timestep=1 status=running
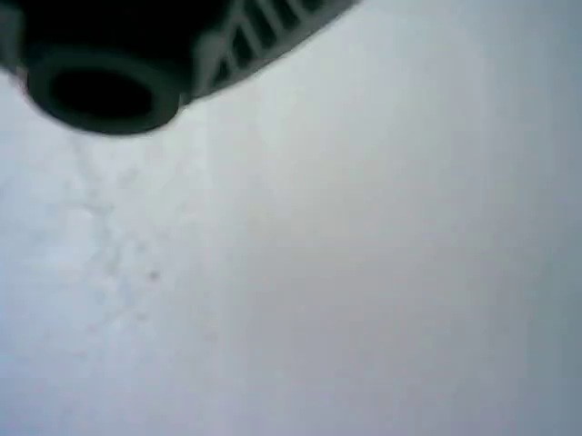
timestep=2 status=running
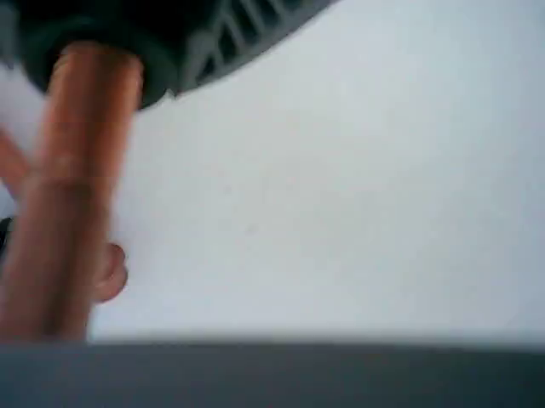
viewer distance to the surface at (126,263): 0.276 metres
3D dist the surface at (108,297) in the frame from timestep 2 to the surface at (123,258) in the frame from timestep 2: 0.031 metres
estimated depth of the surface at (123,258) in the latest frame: 0.278 metres
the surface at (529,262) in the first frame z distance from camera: 0.234 metres
